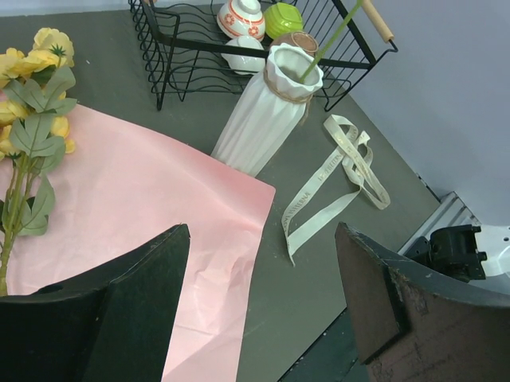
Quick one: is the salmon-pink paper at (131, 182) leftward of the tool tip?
Yes
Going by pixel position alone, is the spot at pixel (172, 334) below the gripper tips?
Yes.
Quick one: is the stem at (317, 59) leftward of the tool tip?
No
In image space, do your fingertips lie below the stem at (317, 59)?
Yes.
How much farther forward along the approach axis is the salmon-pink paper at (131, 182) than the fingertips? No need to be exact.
About 22 centimeters along the axis.
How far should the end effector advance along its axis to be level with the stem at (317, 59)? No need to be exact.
Around 26 centimeters to go.
